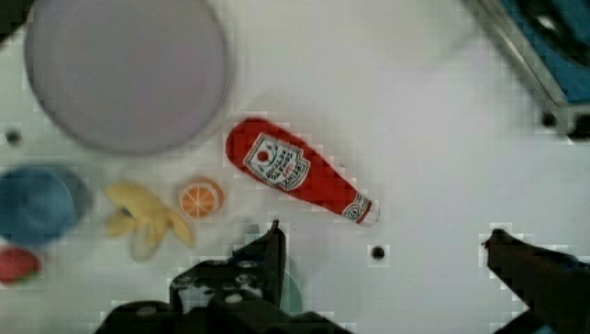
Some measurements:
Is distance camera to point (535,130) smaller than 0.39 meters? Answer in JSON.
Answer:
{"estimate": false}
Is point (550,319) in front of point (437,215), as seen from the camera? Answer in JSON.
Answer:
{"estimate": true}
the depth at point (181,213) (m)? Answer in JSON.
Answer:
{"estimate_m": 0.541}
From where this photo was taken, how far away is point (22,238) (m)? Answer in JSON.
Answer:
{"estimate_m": 0.490}
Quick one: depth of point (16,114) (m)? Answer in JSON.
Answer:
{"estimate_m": 0.519}
